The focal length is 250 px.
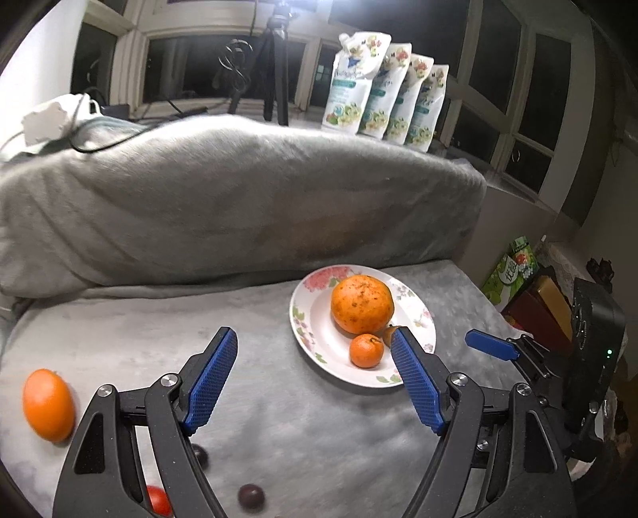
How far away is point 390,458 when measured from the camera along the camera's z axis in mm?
167

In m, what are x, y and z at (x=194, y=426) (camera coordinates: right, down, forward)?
(-0.040, 0.054, 0.061)

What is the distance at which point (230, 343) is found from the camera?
4.38 inches

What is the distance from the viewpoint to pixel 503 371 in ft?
0.82

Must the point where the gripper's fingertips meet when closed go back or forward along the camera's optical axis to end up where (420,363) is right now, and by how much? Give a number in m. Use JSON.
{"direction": "back", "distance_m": 0.043}

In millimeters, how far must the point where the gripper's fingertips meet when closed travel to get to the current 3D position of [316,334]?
139

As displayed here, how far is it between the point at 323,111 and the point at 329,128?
58.9 cm

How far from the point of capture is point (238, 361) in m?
0.23

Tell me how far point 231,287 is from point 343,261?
0.16m

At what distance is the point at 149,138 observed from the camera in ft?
0.57

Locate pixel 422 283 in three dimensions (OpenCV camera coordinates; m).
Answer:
(0.184, 0.031, 0.390)

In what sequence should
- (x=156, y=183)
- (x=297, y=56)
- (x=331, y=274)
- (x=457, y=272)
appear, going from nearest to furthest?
1. (x=156, y=183)
2. (x=331, y=274)
3. (x=457, y=272)
4. (x=297, y=56)

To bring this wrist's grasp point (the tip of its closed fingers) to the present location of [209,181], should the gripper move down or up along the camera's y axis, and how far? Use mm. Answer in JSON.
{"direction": "up", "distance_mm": 114}

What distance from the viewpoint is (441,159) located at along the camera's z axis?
1.129 feet

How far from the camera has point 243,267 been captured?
0.959 ft

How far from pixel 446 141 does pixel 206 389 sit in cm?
158.2

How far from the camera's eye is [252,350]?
0.24 meters

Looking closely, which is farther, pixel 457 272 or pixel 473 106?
pixel 473 106

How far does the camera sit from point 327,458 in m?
0.17

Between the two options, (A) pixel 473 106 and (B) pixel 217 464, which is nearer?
(B) pixel 217 464

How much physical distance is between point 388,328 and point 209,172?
0.857 ft

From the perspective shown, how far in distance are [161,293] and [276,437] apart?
0.22m

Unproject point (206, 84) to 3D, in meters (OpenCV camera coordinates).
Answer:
(-0.428, -0.716, 0.708)

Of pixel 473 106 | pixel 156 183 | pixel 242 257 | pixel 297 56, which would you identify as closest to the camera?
pixel 156 183

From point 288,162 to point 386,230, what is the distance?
19.2 centimetres

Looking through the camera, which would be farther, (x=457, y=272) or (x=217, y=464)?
(x=457, y=272)

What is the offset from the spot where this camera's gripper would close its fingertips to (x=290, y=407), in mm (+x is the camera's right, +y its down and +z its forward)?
(-22, 101, 73)
